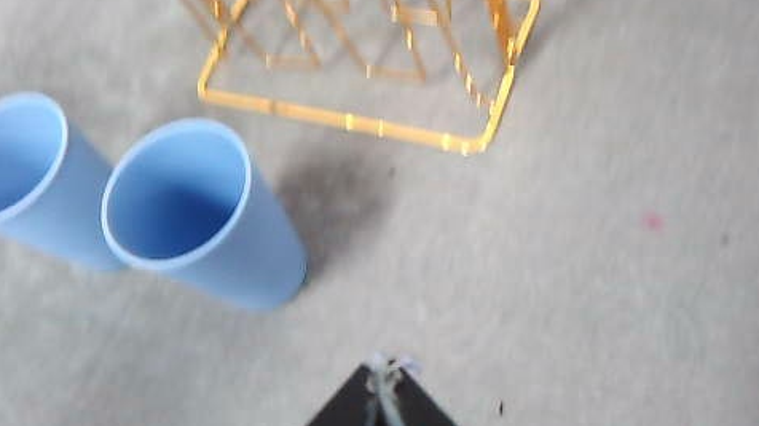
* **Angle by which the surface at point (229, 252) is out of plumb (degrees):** 4
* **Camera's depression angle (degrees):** 59
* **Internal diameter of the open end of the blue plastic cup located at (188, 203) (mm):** 77
